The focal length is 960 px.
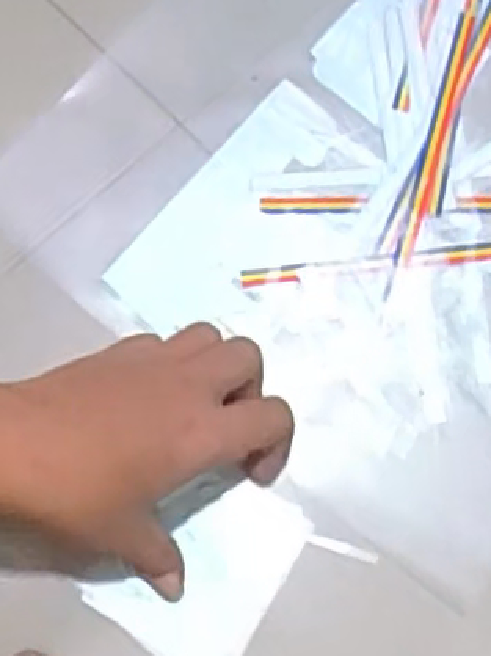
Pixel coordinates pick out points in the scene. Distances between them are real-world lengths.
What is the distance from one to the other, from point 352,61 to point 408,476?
0.827 feet

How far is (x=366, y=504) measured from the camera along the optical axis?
51.5 centimetres

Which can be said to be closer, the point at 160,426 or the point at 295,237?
the point at 160,426

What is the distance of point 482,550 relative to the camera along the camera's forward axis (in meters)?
0.510

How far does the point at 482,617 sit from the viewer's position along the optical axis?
50.3cm

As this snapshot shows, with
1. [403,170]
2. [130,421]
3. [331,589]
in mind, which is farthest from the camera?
[403,170]

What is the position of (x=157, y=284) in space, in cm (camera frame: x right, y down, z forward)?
(-4.9, -2.5, 54.1)

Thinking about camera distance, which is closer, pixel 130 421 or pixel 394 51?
pixel 130 421

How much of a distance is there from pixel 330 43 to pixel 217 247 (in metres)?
0.155

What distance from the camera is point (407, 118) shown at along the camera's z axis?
56.8 centimetres

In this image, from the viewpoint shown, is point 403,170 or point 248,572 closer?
point 248,572

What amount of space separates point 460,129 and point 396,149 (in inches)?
1.69

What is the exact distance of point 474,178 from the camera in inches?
21.96

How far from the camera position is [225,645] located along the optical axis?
1.637 feet

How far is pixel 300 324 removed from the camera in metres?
0.537

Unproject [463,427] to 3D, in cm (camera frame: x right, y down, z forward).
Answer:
(11.9, 5.4, 52.4)

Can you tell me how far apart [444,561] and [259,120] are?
27.1 centimetres

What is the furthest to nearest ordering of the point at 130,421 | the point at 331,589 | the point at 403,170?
the point at 403,170, the point at 331,589, the point at 130,421

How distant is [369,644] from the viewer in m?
0.499

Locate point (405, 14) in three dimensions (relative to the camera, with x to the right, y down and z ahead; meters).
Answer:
(0.102, -0.199, 0.588)

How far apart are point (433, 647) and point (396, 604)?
0.088 ft

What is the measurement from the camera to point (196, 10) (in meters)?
0.574

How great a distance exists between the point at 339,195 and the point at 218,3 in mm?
142
